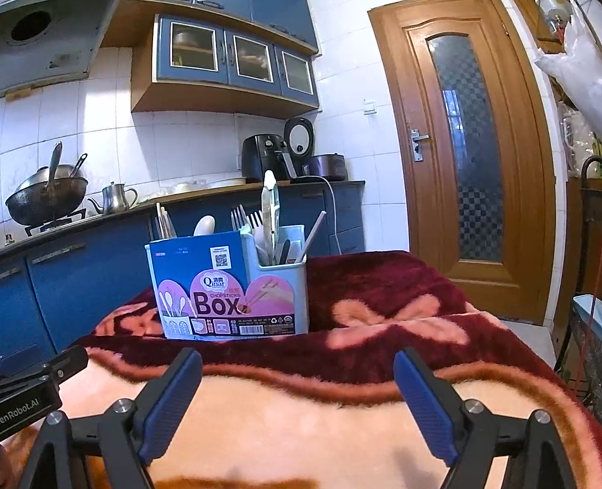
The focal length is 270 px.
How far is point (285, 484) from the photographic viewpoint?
0.101 meters

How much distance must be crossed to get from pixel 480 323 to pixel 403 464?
18.5 centimetres

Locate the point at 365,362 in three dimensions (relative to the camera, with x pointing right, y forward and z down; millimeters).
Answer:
(55, 208, 98)

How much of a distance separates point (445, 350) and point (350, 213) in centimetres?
135.6

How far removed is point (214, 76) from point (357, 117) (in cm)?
87.5

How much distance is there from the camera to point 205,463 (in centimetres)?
11.6

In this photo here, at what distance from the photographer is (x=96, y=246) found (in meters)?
0.554

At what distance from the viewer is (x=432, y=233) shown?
137.0cm

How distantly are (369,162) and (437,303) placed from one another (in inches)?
54.12

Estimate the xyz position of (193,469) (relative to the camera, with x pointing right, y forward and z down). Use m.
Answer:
(-0.065, 0.109, 0.131)

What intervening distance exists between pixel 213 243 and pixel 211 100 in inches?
48.87

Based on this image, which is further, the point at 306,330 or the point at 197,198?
the point at 197,198

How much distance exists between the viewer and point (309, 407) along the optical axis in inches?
6.46

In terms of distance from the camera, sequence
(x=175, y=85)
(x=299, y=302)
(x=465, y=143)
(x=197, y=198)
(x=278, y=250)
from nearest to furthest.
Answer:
1. (x=299, y=302)
2. (x=278, y=250)
3. (x=197, y=198)
4. (x=175, y=85)
5. (x=465, y=143)

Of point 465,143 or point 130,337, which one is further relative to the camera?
point 465,143

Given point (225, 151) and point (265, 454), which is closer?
point (265, 454)

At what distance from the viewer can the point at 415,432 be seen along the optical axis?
0.124 m

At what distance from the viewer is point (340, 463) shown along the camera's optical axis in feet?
0.368

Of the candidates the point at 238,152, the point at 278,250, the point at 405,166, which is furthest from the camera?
the point at 238,152

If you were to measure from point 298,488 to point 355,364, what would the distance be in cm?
12.4

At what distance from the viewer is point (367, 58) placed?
53.22 inches

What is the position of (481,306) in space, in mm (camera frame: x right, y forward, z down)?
(1012, 1247, 314)

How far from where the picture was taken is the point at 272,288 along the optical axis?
0.278 meters
